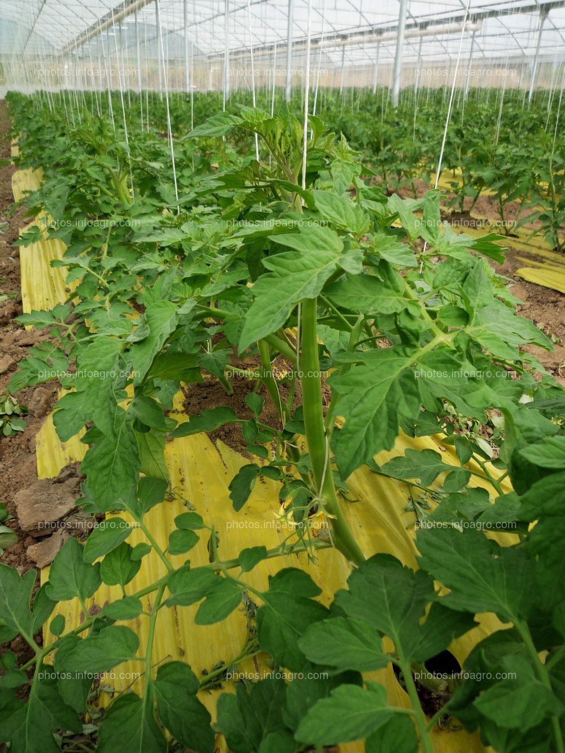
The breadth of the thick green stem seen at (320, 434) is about 0.7 inches.
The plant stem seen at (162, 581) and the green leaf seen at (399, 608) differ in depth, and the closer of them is the green leaf.
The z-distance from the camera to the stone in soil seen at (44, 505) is 36.2 inches.
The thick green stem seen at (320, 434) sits 25.6 inches from the camera.
